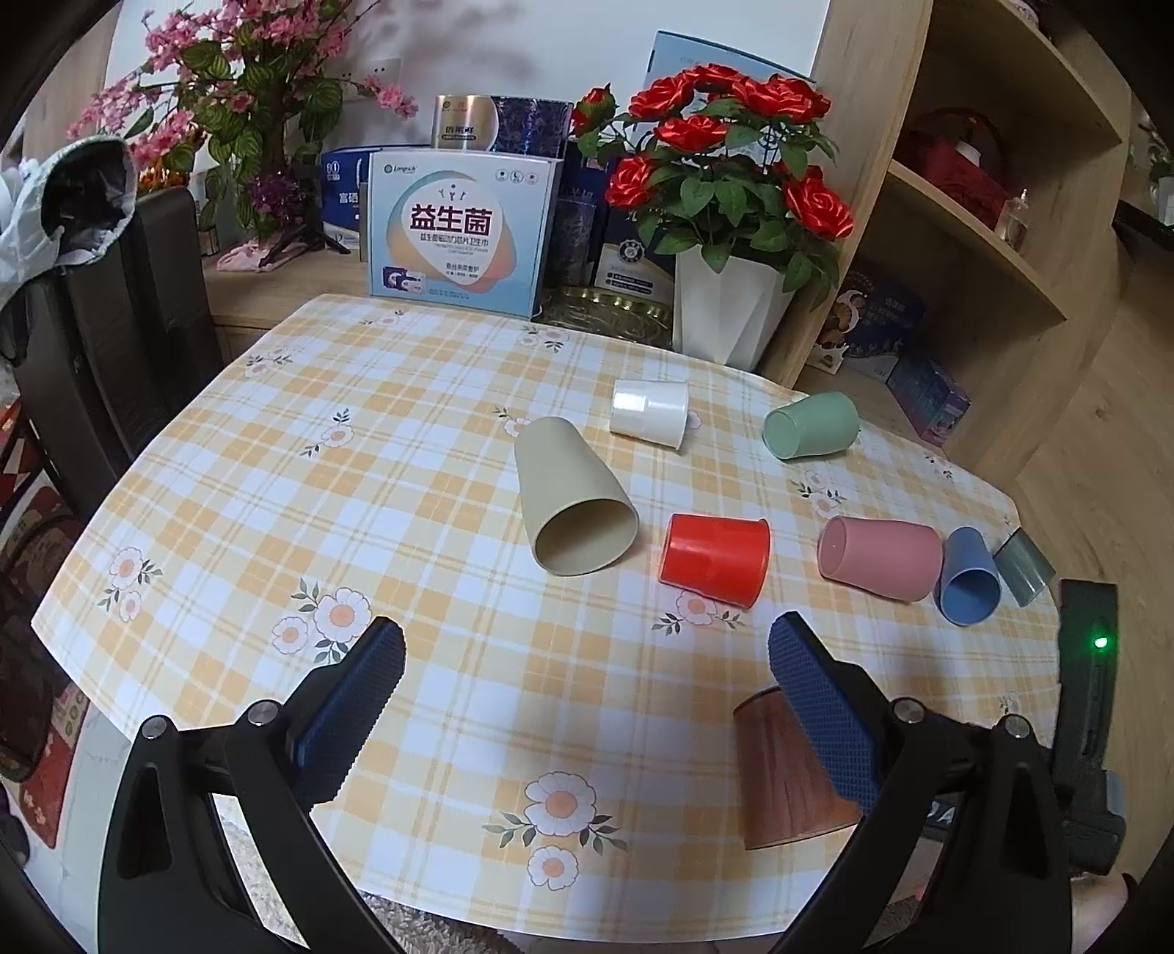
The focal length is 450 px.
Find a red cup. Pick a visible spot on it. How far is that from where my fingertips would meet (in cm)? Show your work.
Where the fingertips would meet: at (583, 605), depth ≈ 13.1 cm
Red cup: at (719, 558), depth ≈ 28.0 cm
Ahead = object depth - fingertip depth = 28.0 - 13.1 = 14.9 cm
Right of the fingertips ≈ 8.7 cm
Down from the fingertips ≈ 1.0 cm
Total distance = sqrt(ahead^2 + right^2 + down^2) = sqrt(14.9^2 + 8.7^2 + 1.0^2) = 17.3 cm
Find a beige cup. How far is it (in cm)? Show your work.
Position in the image: (580, 521)
Edge pixels: (550, 417), (595, 569)
Size in pixels = sqrt((595 - 550)^2 + (569 - 417)^2) = 159 px
Actual size ≈ 11.7 cm
Depth = focal length * actual size / size in pixels = 450 * 11.7 / 159 = 33.1 cm
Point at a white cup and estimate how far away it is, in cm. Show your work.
Position in the image: (646, 409)
Edge pixels: (612, 409), (686, 416)
Size in pixels = sqrt((686 - 612)^2 + (416 - 409)^2) = 74 px
Actual size ≈ 6.5 cm
Depth = focal length * actual size / size in pixels = 450 * 6.5 / 74 = 39.5 cm
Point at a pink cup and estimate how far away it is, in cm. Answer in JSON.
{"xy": [886, 558], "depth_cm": 30.9}
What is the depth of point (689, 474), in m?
0.41
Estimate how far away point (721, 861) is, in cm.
18.4
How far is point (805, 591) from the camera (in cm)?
33.5
